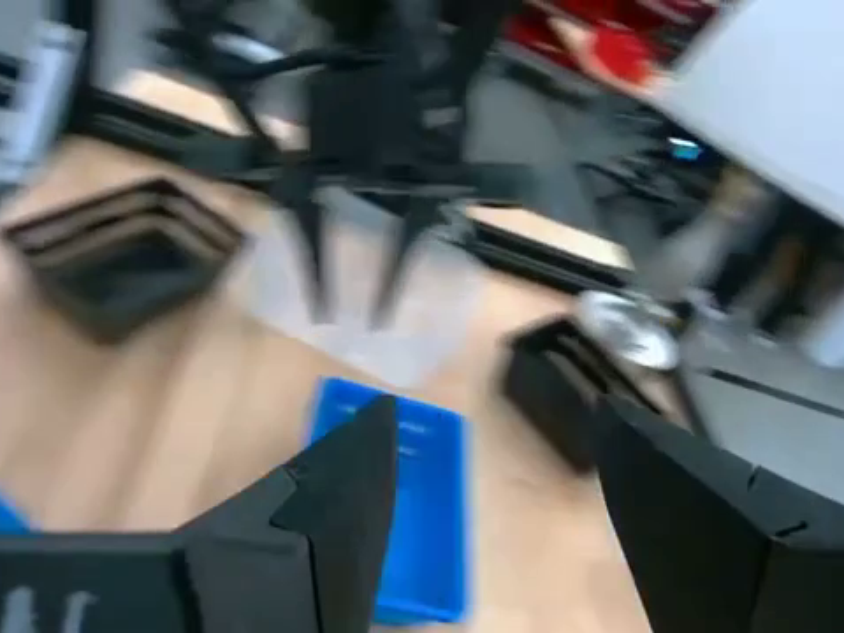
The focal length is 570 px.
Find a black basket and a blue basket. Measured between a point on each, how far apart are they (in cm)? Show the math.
Black basket: at (123, 254), depth ~ 49.7 cm
Blue basket: at (424, 589), depth ~ 37.1 cm
Difference in the image plane ~ 35.6 cm
Depth difference = 49.7 - 37.1 = 12.6 cm
Distance = sqrt(difference in the image plane**2 + depth difference**2) = sqrt(35.6**2 + 12.6**2) = 37.8 cm
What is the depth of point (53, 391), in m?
0.388
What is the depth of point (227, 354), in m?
0.468
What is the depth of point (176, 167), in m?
0.614
